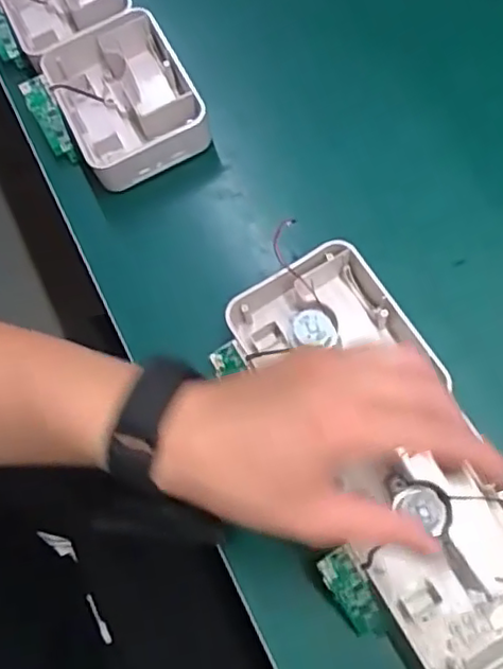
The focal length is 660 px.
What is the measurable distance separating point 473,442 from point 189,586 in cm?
28.7

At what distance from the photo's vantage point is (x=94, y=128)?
0.54 metres

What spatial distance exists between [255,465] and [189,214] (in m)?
0.32

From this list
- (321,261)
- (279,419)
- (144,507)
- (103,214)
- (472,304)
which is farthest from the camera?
(103,214)

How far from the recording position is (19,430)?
1.171 ft

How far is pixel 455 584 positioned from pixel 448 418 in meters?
0.16

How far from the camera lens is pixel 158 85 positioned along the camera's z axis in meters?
0.59

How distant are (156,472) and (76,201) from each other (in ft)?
1.07

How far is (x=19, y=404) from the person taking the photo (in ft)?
1.15

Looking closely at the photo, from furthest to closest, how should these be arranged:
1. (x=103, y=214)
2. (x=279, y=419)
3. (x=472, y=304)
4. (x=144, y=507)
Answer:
(x=103, y=214) → (x=472, y=304) → (x=144, y=507) → (x=279, y=419)

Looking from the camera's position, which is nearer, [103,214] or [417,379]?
[417,379]

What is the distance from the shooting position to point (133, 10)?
0.52 m

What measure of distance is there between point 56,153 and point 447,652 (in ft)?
1.47

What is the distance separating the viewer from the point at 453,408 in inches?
11.74

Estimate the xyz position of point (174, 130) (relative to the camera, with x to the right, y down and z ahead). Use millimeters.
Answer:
(-58, -153, 487)

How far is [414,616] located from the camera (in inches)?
15.90

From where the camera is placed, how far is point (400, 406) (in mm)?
297

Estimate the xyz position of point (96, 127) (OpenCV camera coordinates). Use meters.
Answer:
(-0.130, -0.172, 0.541)

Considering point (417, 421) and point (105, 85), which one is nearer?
point (417, 421)

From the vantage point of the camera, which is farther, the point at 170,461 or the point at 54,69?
the point at 54,69

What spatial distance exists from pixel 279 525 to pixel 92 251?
0.37 m

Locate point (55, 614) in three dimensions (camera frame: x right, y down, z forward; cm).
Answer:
(-14.0, 19.9, 48.2)

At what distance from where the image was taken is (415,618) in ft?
1.32
